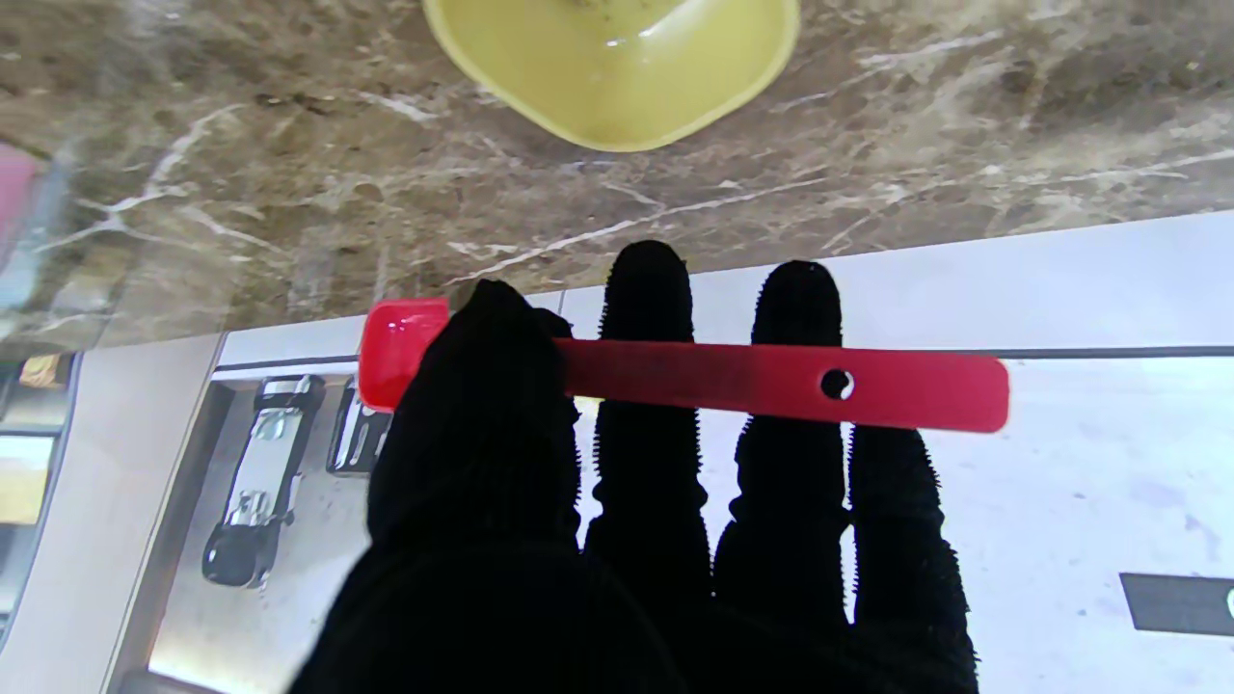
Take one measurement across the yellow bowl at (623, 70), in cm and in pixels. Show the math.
Real size ≈ 10.0 cm
Edges: (469, 75), (776, 75)
Size in the image = 776 - 469 = 307 px
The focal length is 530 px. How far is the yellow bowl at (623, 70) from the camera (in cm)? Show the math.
Depth = focal length × real size / size in the image = 530 × 10.0 / 307 = 17.3 cm
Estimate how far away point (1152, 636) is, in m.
0.33
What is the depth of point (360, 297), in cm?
45.8
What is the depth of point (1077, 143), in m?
0.24
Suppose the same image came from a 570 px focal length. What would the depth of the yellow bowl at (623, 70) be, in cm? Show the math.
Depth = focal length × real size / size in the image = 570 × 10.0 / 307 = 18.6 cm
